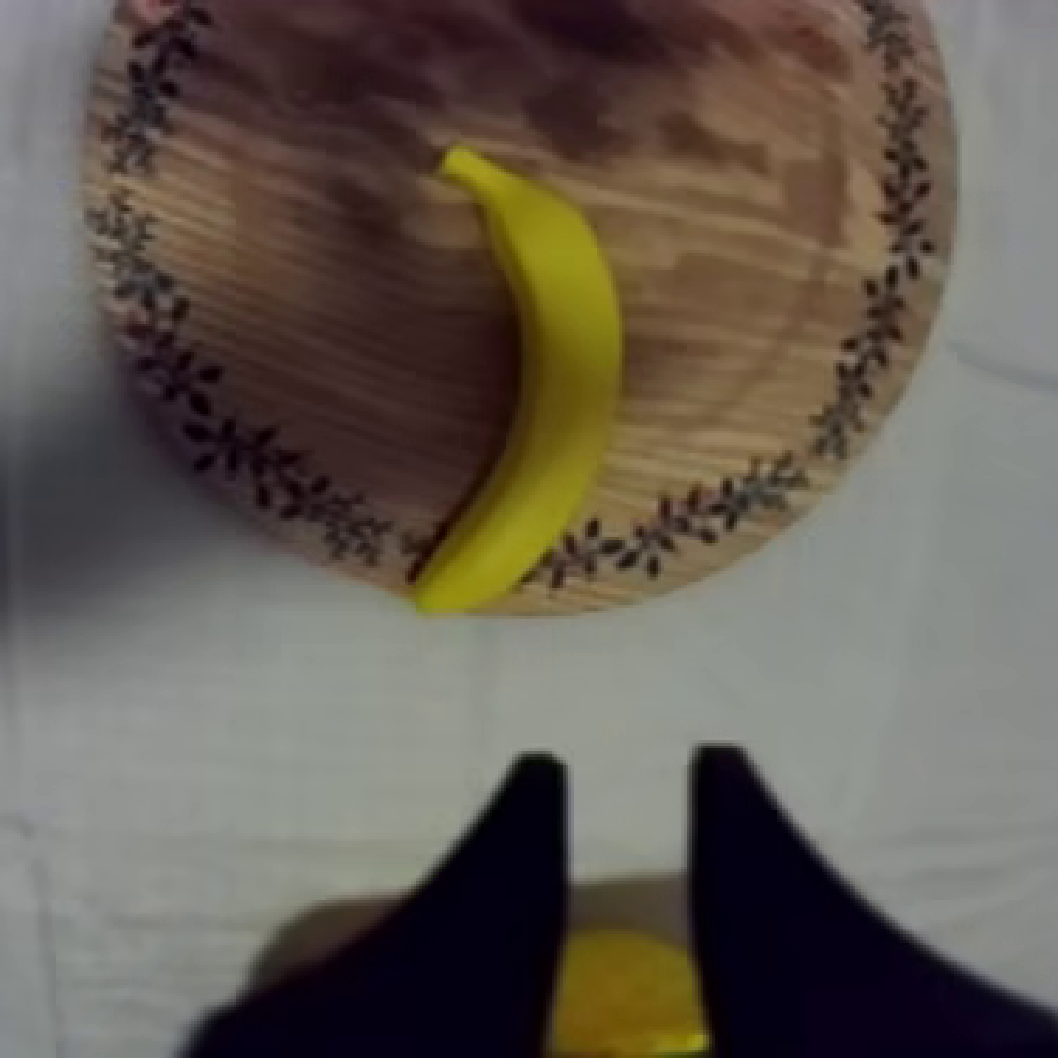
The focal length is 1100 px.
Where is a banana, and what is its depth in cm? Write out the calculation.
Pixel: (513, 524)
Endpoints: (514, 588), (536, 184)
Apparent span = sqrt((536 - 514)^2 + (588 - 184)^2) = 405 px
True span: about 12.5 cm
Distance from the camera = focal length * true span / apparent span = 1100 * 12.5 / 405 = 34.0 cm
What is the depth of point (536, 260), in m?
0.32
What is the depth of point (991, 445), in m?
0.43
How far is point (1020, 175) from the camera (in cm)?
40.9
